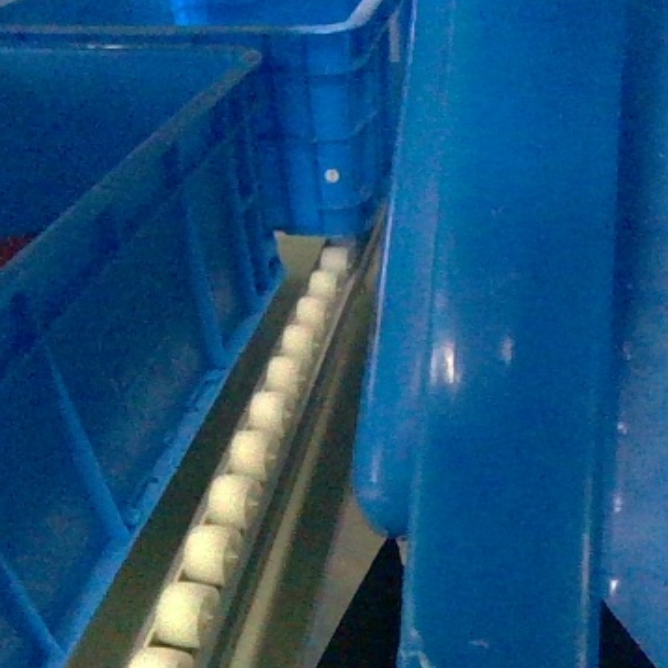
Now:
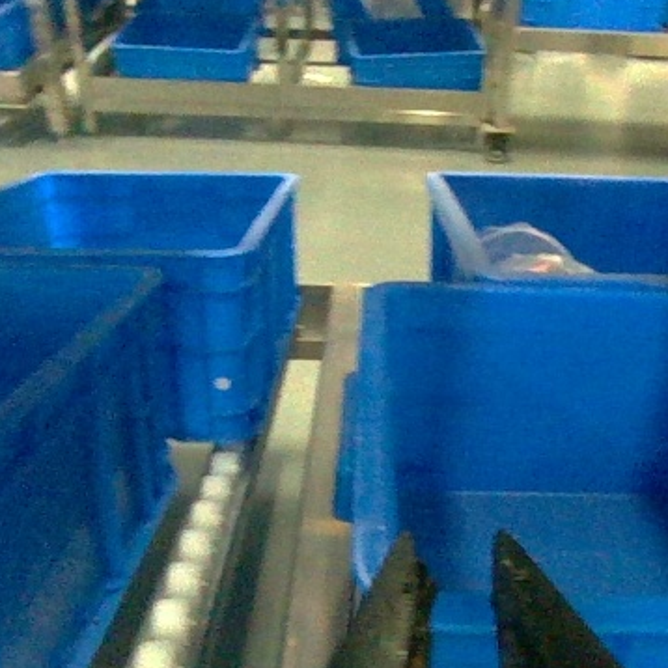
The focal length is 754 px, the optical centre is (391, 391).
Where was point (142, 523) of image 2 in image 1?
[243, 317]
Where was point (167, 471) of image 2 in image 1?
[273, 265]
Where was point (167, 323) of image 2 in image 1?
[271, 109]
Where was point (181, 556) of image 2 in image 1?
[282, 352]
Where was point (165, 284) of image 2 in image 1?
[270, 66]
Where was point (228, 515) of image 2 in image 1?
[332, 313]
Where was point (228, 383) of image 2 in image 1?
[337, 175]
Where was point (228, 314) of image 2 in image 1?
[336, 99]
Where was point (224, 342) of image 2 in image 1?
[332, 130]
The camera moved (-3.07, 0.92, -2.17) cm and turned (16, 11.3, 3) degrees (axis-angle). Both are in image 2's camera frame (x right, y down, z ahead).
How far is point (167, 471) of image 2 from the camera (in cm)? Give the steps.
Match in image 1: (273, 265)
Lens distortion: small
With the camera's turn undone = (273, 265) rotated by (-16, -11.3, -3) degrees = (113, 487)
Shift in x = 113 - 167 = -54 px
Pixels from centre = 113 - 391 = -278 px
Depth = (focal length * move right - pixels from centre * move ahead) / shift = (754 * (-3.07) - (-278) * (-2.17)) / (-54) = (-2314.78 - 603.26) / (-54) = -2918.04 / (-54) = 54.0 cm
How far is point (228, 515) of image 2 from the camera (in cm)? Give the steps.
Match in image 1: (332, 313)
Lens distortion: small
With the camera's turn undone = (332, 313) rotated by (-16, -11.3, -3) degrees = (177, 534)
Shift in x = 177 - 228 = -51 px
Pixels from centre = 177 - 391 = -214 px
Depth = (focal length * move right - pixels from centre * move ahead) / shift = (754 * (-3.07) - (-214) * (-2.17)) / (-51) = (-2314.78 - 464.38) / (-51) = -2779.16 / (-51) = 54.5 cm
